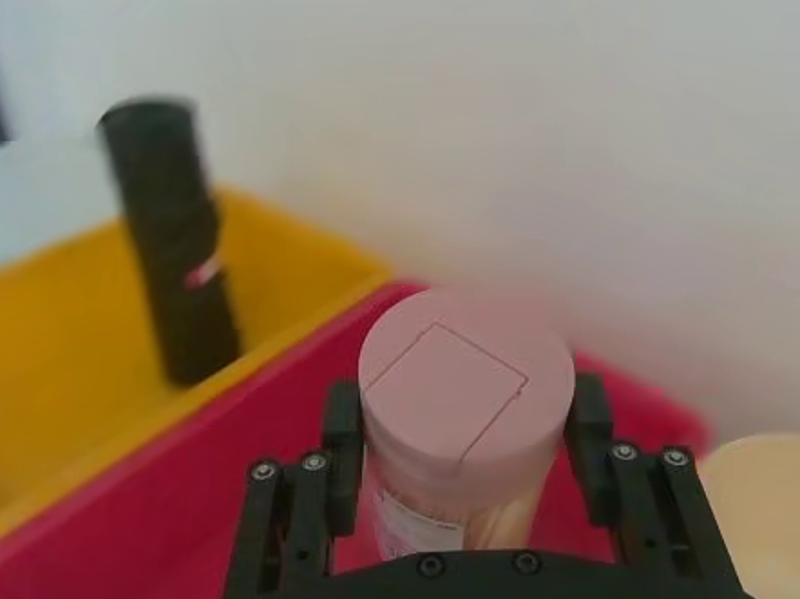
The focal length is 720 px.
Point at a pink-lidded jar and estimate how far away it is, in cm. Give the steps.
Pixel: (464, 379)
Edge pixels: (366, 426), (565, 417)
Size in pixels = sqrt((565 - 366)^2 + (426 - 417)^2) = 199 px
True size ≈ 4.3 cm
Depth = focal length * true size / size in pixels = 720 * 4.3 / 199 = 15.6 cm
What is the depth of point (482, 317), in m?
0.170
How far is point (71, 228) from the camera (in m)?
0.575
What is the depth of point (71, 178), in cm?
65.4
